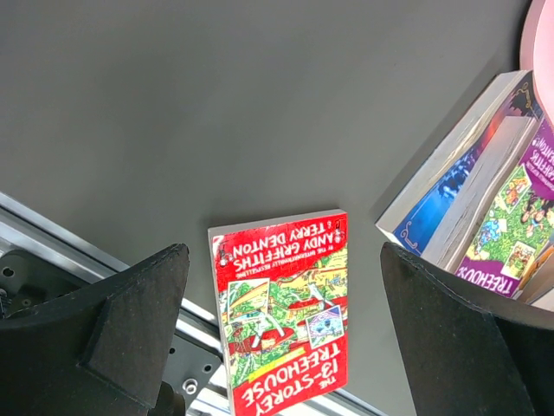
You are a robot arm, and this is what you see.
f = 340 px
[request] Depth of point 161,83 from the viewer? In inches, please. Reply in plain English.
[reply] I'd estimate 10.2 inches.
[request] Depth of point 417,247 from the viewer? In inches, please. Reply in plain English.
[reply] I'd estimate 13.4 inches.
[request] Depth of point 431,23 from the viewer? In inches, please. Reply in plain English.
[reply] I'd estimate 12.5 inches.
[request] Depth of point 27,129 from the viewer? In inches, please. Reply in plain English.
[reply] I'd estimate 9.4 inches.
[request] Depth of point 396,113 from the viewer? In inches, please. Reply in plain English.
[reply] I'd estimate 12.9 inches.
